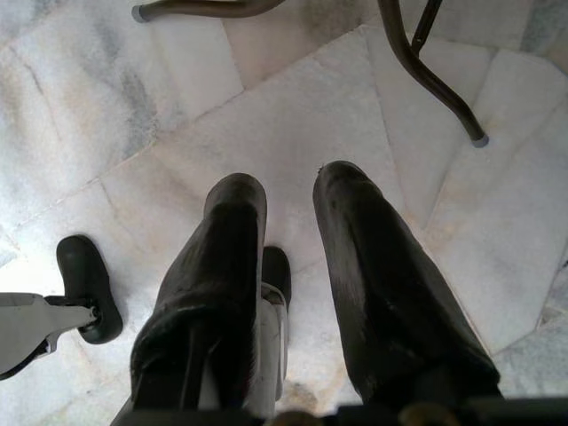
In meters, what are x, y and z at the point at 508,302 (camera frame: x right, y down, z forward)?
(0.426, 0.178, 0.659)

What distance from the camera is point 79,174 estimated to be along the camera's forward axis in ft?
2.079

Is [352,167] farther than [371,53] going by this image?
No

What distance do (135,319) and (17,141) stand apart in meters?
0.381

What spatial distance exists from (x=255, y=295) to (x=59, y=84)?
0.709 metres

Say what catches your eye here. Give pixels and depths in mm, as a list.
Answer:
- table leg [434, 80]: 627 mm

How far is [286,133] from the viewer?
64.1 centimetres

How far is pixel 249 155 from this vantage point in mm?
638

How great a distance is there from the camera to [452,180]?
2.149ft

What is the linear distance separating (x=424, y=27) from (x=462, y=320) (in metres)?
0.659

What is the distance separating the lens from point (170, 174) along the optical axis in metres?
0.635

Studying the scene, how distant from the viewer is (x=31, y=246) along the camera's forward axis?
637 mm

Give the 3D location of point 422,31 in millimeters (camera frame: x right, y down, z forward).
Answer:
(245, -305, 613)

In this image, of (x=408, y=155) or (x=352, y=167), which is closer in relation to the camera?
(x=352, y=167)

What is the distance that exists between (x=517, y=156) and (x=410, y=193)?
0.706ft

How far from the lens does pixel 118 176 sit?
2.080 ft

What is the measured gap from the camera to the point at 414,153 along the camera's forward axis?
0.650m
